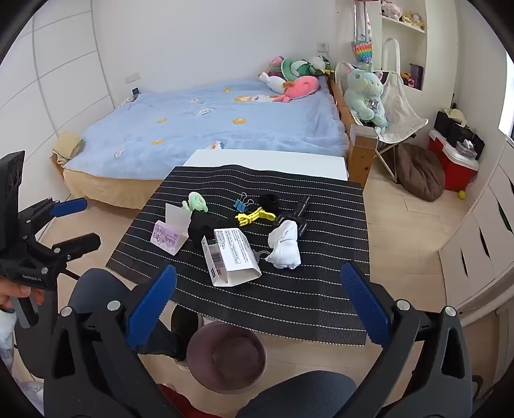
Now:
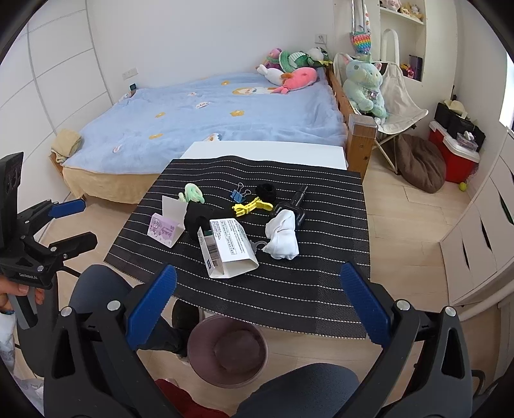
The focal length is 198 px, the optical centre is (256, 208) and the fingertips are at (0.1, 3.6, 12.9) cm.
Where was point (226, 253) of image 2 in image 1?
[231, 262]
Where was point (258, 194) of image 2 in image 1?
[261, 204]
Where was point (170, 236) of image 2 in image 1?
[173, 243]
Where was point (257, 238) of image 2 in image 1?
[260, 247]
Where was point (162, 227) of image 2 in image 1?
[165, 234]
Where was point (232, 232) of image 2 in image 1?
[236, 242]
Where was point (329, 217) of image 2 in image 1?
[330, 228]
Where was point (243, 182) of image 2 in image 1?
[246, 191]
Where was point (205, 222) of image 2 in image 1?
[209, 231]
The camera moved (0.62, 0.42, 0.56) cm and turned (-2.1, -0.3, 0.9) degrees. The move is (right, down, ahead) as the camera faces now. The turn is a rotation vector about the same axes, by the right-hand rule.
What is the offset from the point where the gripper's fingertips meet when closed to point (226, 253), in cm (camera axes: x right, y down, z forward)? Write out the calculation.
Match in image 1: (231, 262)
Lens distortion: small
Without the rotation = (231, 262) rotated by (2.1, 0.3, -0.9) degrees = (233, 255)
Parallax in x = 233 - 226 = 7 px, too small to triangulate
Depth: about 21.8 cm
Right of the camera: about -3.4 cm
Down from the camera: about 5.1 cm
Offset = (right, down, depth) - fingertips = (-3.4, 5.1, 21.8) - (0.1, 3.6, 12.9) = (-3.5, 1.5, 8.9) cm
If I closed now, would that point be between the fingertips? no
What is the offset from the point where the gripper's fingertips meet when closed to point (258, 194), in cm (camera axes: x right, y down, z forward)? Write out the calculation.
Match in image 1: (261, 204)
Lens distortion: small
Without the rotation = (261, 204) rotated by (2.1, 0.3, -0.9) degrees = (262, 197)
Parallax in x = 262 - 258 = 4 px, too small to triangulate
Depth: about 31.7 cm
Right of the camera = (x - centre x) * depth / focal length = (258 - 256) * 31.7 / 198 = 0.3 cm
Down from the camera = (y - centre y) * depth / focal length = (194 - 208) * 31.7 / 198 = -2.2 cm
Offset = (right, down, depth) - fingertips = (0.3, -2.2, 31.7) - (0.1, 3.6, 12.9) = (0.2, -5.8, 18.8) cm
If I closed now, would that point be between the fingertips? no
